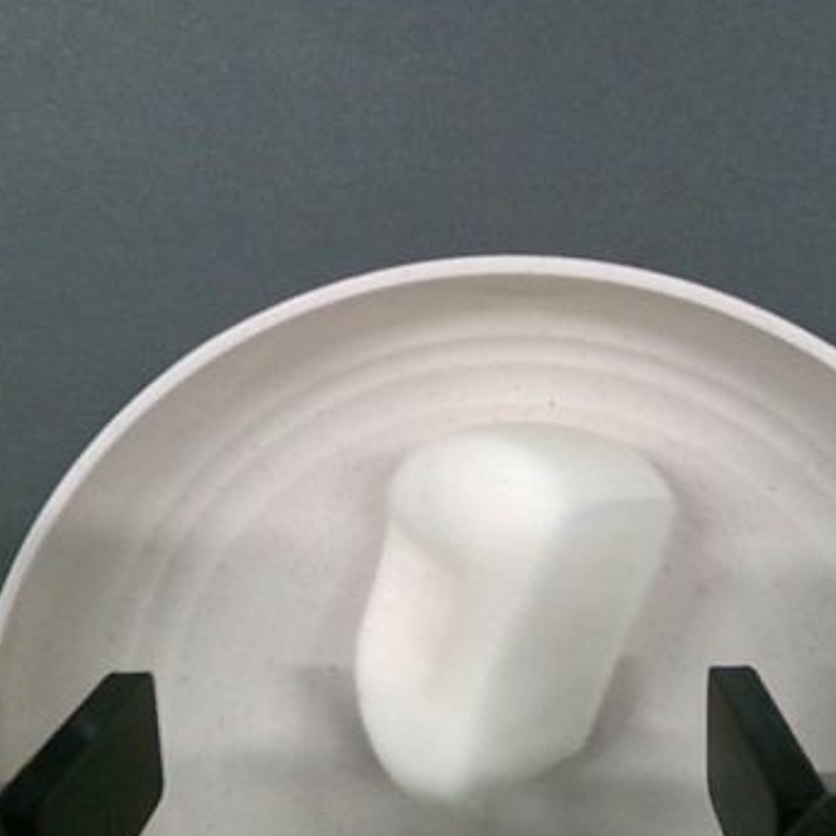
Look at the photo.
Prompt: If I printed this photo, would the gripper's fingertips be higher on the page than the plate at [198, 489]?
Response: no

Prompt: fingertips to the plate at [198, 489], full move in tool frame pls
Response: 4.7 cm to the left; 3.9 cm up; 1.9 cm forward

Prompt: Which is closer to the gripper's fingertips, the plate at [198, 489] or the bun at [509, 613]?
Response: bun

